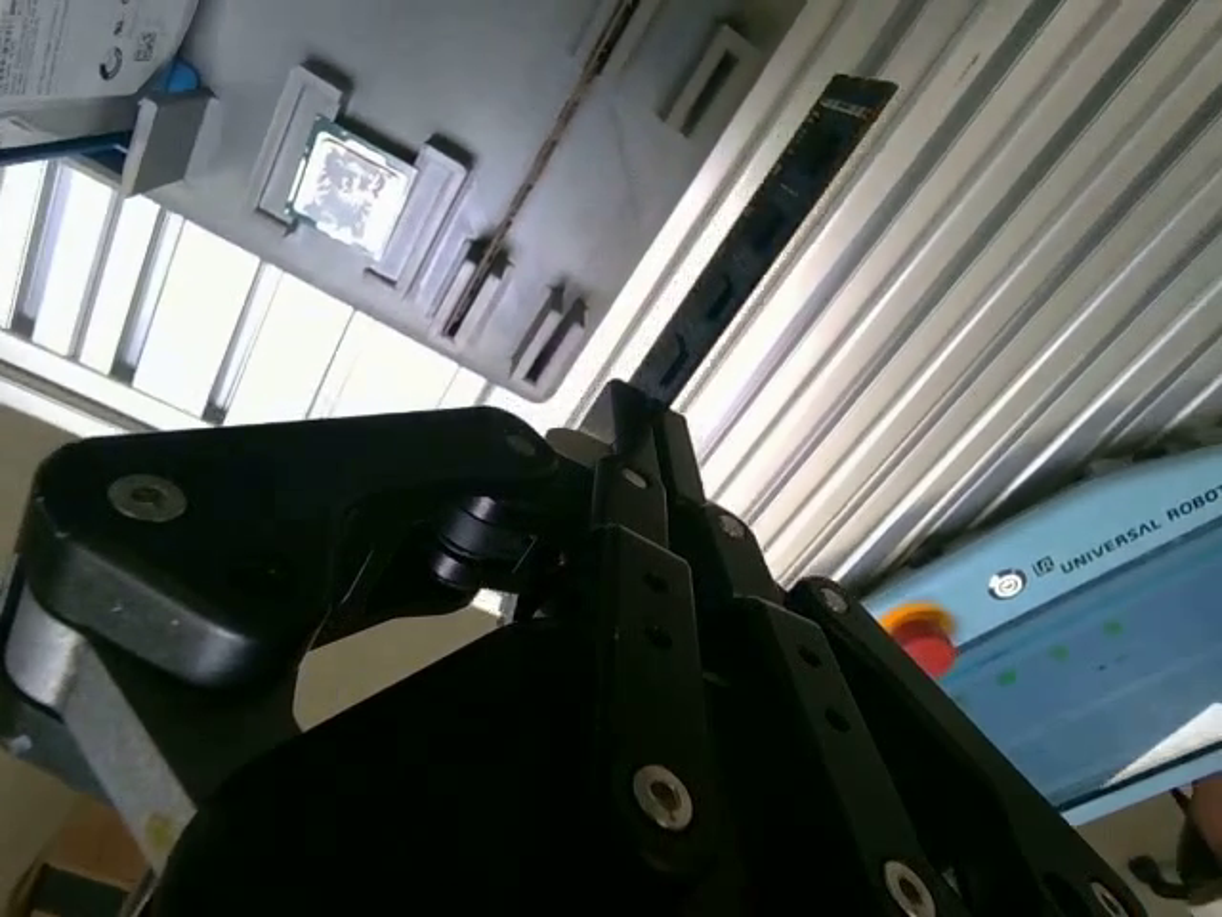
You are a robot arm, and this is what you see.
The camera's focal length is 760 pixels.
What size is the ram along its longest edge?
Approximately 7.2 centimeters.
What distance is the ram from the camera at?
14.8 centimeters or so.
